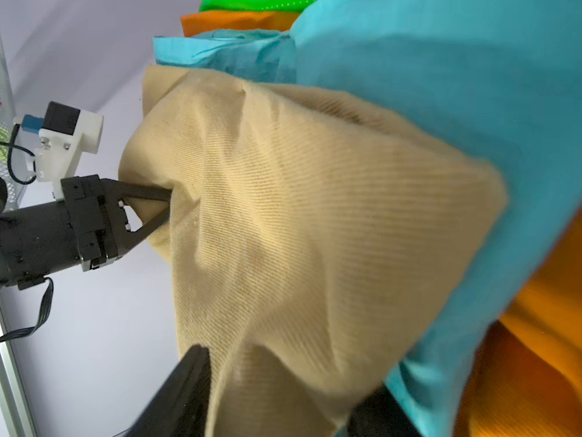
Not the pixel distance, the real one: how far is the surface at (474, 24) from the surface at (99, 3)? A rough figure will do. -> ~0.51 metres
Given 0.03 metres, is the surface at (354, 406) nearer the camera than that? Reply YES or NO. -> NO
How far off is the surface at (354, 406) from the surface at (176, 395)? A rough figure will do. -> ~0.04 metres
